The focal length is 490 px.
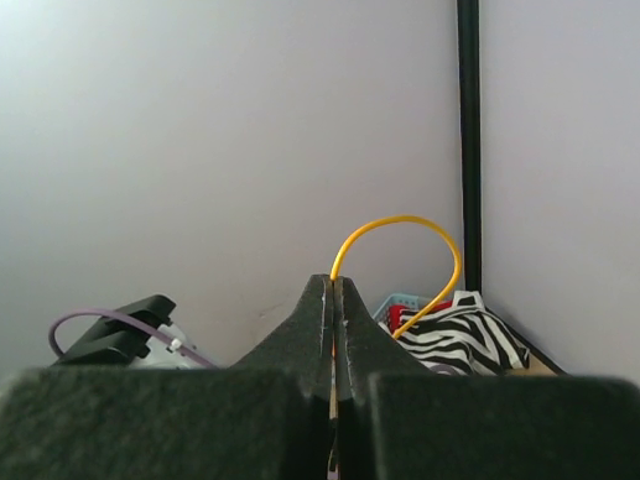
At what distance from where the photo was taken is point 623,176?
686mm

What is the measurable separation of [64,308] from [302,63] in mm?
627

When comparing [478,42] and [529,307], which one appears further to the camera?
[529,307]

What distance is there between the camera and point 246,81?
0.868 metres

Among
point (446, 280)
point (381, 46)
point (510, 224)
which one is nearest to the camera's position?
point (381, 46)

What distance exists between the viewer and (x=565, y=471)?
1.16 inches

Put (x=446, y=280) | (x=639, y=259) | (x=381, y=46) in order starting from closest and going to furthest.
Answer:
(x=639, y=259), (x=381, y=46), (x=446, y=280)

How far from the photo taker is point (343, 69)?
913mm

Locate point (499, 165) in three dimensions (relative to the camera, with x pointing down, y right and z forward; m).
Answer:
(-0.154, 0.369, 0.975)

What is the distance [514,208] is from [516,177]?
0.068m

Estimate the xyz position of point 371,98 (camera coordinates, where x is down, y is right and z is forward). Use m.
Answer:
(-0.280, 0.103, 0.949)

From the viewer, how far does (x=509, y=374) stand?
36.47 inches

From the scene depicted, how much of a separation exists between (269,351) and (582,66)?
789mm

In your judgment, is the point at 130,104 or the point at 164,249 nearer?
the point at 130,104

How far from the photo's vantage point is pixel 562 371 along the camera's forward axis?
3.104ft

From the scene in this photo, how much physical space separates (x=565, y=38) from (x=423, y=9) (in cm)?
29.9

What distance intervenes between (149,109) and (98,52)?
0.113m

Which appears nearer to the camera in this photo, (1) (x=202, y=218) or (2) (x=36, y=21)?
(2) (x=36, y=21)

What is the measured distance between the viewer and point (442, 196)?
1.083 meters

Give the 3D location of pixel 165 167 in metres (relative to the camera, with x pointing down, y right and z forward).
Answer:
(-0.129, -0.274, 0.879)

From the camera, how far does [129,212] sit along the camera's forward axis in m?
0.889

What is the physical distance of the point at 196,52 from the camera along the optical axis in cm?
82.6

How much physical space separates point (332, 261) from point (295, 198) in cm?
16.9
